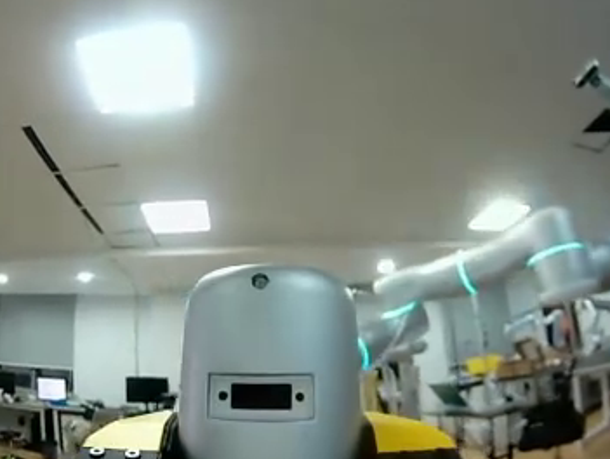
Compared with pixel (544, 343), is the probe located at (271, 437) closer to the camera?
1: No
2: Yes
2
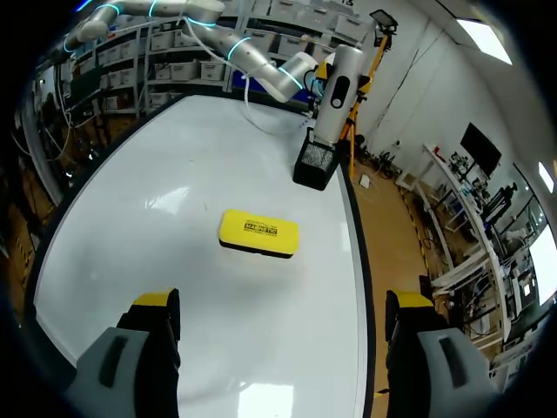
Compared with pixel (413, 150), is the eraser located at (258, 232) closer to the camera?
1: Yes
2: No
1
